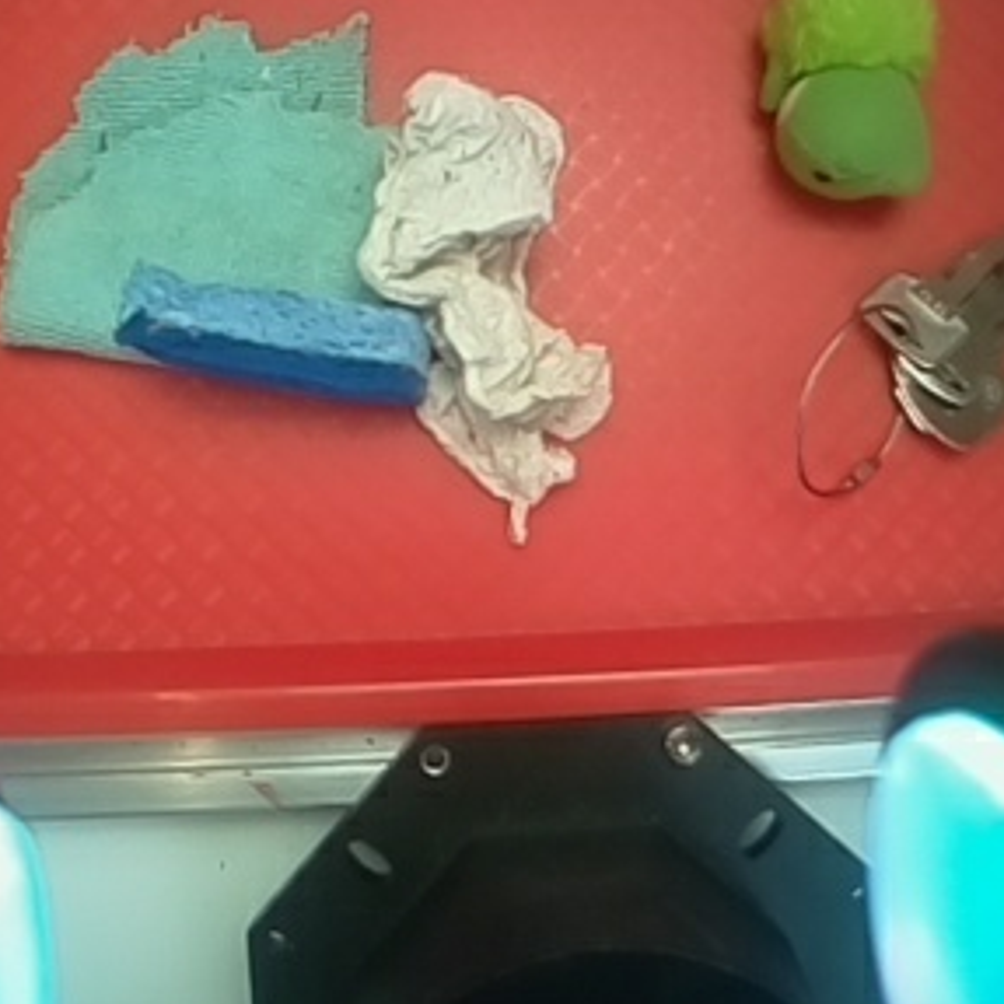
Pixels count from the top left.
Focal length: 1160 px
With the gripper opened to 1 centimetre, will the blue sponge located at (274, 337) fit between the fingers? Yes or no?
No
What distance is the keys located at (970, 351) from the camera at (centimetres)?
29.1 centimetres
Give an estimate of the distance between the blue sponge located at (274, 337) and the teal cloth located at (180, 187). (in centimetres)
5.8 centimetres
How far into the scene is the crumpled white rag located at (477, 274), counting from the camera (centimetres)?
27.5 centimetres
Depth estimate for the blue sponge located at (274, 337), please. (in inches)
10.4 inches
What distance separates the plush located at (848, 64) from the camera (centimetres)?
27.3 centimetres
